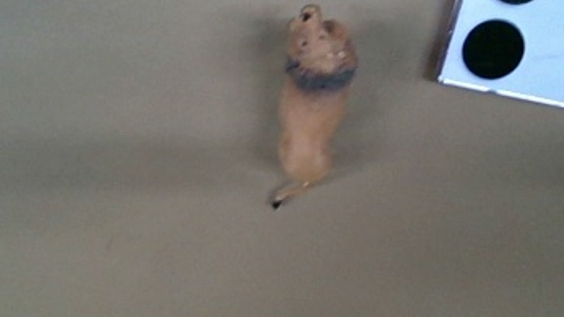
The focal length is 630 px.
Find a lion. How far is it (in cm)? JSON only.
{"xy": [314, 103], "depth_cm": 28.0}
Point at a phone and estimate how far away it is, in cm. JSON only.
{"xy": [533, 13], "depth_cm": 31.0}
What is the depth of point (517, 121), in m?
0.346
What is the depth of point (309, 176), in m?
0.307
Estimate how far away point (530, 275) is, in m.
0.382
